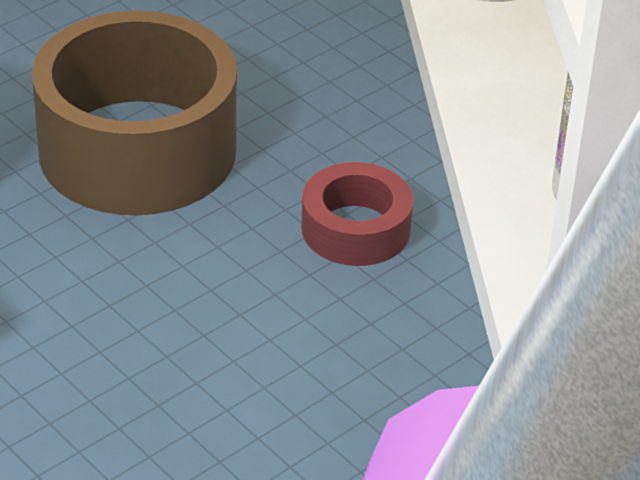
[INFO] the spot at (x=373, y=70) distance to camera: 0.991 metres
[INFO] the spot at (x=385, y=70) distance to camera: 0.991 metres
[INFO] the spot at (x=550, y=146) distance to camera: 0.923 metres
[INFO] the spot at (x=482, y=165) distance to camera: 0.911 metres
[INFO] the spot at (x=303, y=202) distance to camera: 0.884 metres
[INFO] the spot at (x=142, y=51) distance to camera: 0.945 metres
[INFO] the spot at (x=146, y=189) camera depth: 0.893 metres
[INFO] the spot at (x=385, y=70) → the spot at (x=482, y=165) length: 0.104 metres
